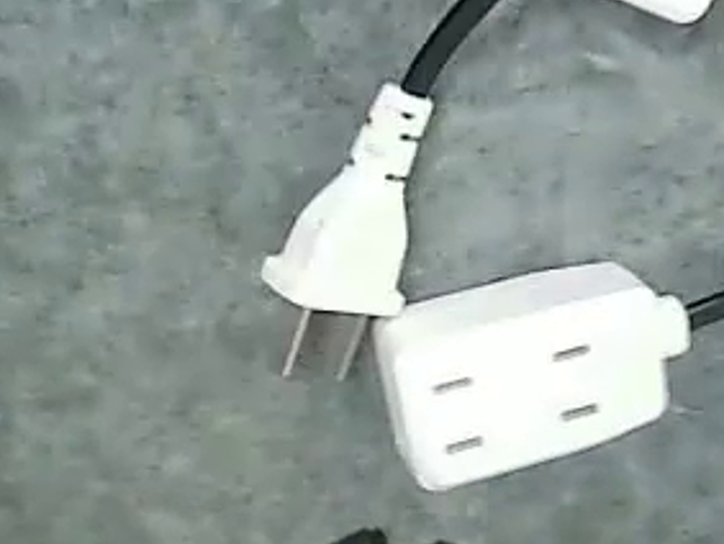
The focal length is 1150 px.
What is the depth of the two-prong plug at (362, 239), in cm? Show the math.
Actual size ≈ 2.0 cm
Edges: (309, 204), (402, 267)
Apparent size = √((402 − 309)² + (267 − 204)²) = 112 px
Depth = focal length × actual size ÷ apparent size = 1150 × 2.0 ÷ 112 = 20.5 cm
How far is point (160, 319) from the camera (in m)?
0.212
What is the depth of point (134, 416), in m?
0.220
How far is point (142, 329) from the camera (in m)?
0.213
